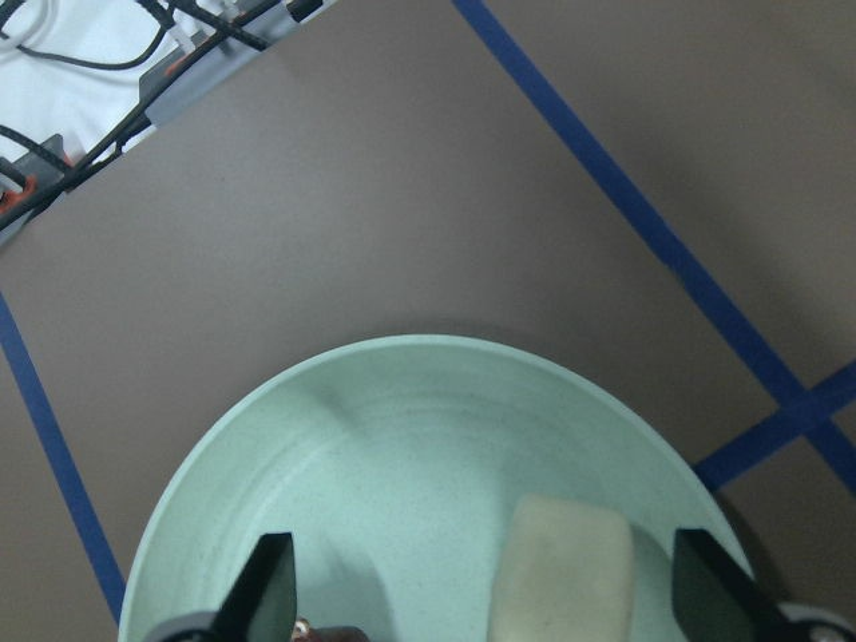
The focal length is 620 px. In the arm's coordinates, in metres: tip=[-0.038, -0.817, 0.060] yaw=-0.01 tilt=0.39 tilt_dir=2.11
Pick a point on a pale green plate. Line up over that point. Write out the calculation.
Pale green plate: pixel (393, 451)
Where the gripper would land: (499, 526)
Offset right in the picture ≈ -0.036 m
Offset up in the picture ≈ 0.026 m
Picture right, in the arm's axes = (cos(yaw), sin(yaw)) = (cos(-0.01), sin(-0.01)) = (1.000, -0.010)
Picture up, in the arm's axes = (-sin(yaw), cos(yaw)) = (0.010, 1.000)
Move = offset right · picture right + offset up · picture up = -0.036 · (1.000, -0.010) + 0.026 · (0.010, 1.000) = (-0.036, 0.026) m
Target = tip + move = (-0.038, -0.817) + (-0.036, 0.026) = (-0.074, -0.791) m
Distance to move = √((-0.036)² + 0.026²) = 0.044 m
Lined up before the move (within 0.02 m)? 0.044 ≥ 0.02, so no
